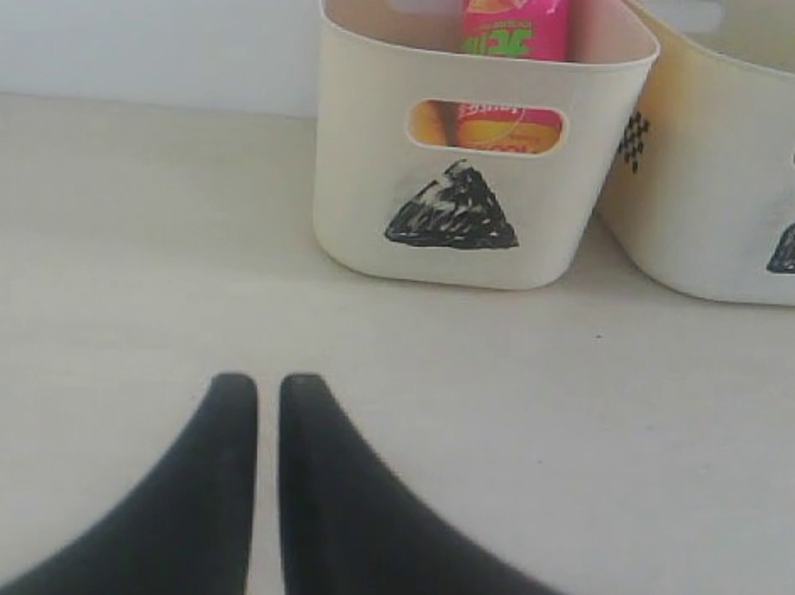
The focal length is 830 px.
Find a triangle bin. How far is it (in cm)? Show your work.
Position in the image: (357, 127)
Endpoints: (319, 101), (623, 132)
Size in pixels = sqrt((623 - 319)**2 + (132 - 101)**2) = 306 px
Real size ~ 15.9 cm
Depth = focal length * real size / size in pixels = 830 * 15.9 / 306 = 43.1 cm
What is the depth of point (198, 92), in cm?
67.5
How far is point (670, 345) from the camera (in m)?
0.458
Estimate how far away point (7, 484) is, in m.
0.344
